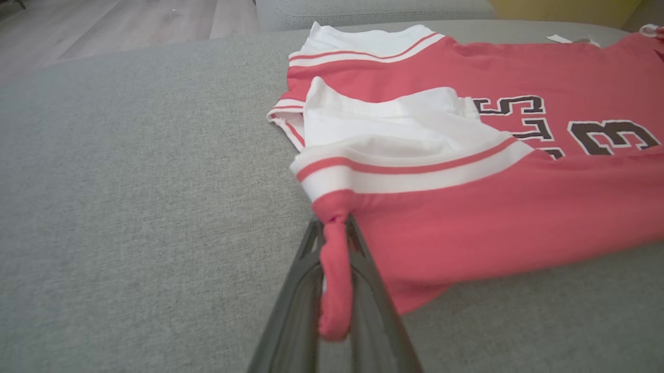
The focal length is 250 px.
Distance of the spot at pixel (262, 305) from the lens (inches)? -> 4.5 in.
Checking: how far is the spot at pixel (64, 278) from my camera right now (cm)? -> 11.8 cm.
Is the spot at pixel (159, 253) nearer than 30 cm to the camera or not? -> Yes.
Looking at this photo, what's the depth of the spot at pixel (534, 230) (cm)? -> 12.2 cm.
